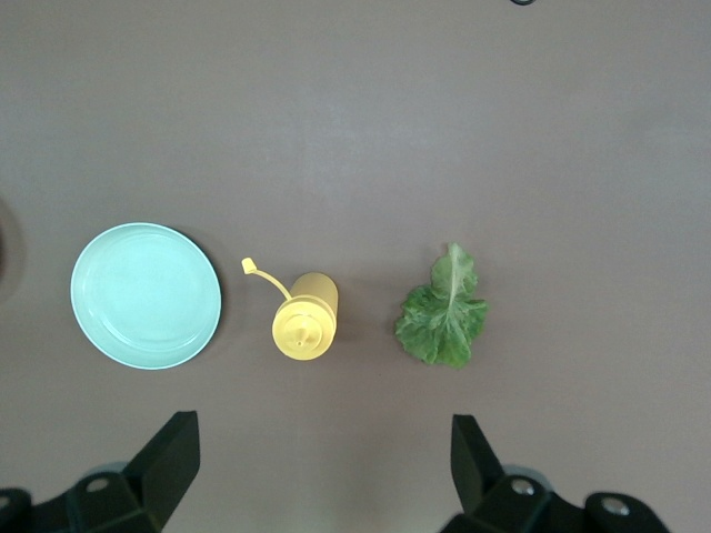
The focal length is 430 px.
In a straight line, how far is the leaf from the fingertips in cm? about 41.7 cm
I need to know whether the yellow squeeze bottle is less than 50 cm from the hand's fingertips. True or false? true
